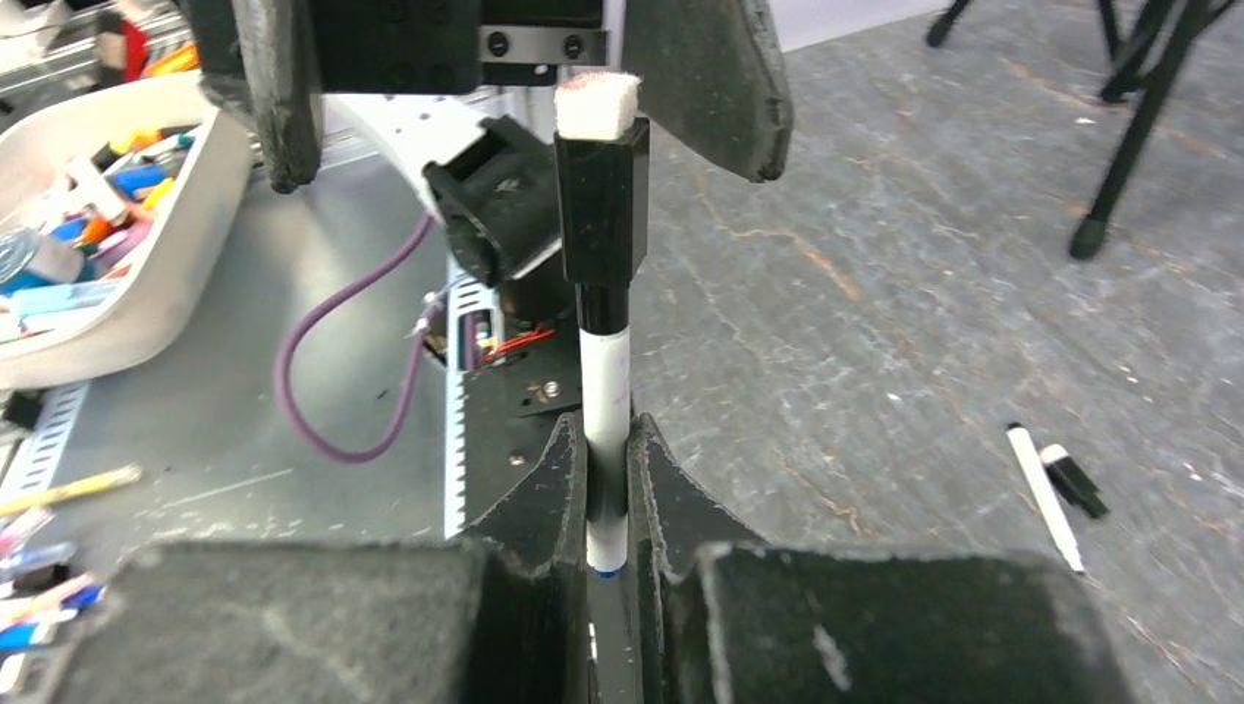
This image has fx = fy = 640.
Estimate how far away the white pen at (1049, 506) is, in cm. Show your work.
Real size ≈ 8.1 cm
Edges: (1014, 425), (1078, 572)
Size in pixels = √((1078 − 1014)² + (572 − 425)²) = 160 px
Depth = focal length × real size ÷ size in pixels = 640 × 8.1 ÷ 160 = 32.4 cm
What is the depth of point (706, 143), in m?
0.120
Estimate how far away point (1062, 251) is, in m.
0.419
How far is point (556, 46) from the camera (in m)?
0.163
